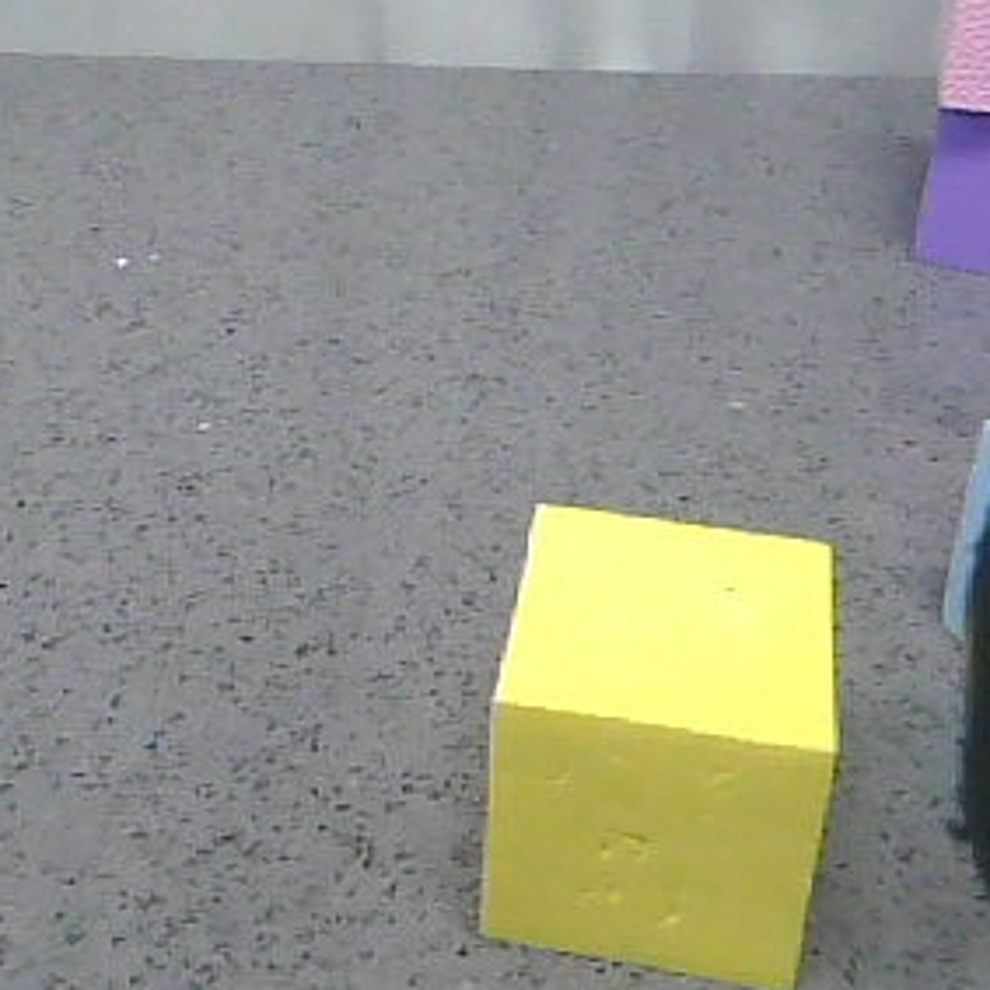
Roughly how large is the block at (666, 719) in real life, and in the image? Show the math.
Physical size ≈ 8.3 cm
Edges: (623, 958), (702, 528)
Apparent size = √((702 - 623)² + (958 - 528)²) = 437 px
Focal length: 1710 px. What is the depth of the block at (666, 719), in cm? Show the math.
Distance = focal length × physical size / apparent size = 1710 × 8.3 / 437 = 32.5 cm
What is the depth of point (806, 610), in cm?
32.6
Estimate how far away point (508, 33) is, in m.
0.725
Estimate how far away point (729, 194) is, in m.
0.622
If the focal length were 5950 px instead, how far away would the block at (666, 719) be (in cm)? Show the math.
Distance = focal length × physical size / apparent size = 5950 × 8.3 / 437 = 113.0 cm
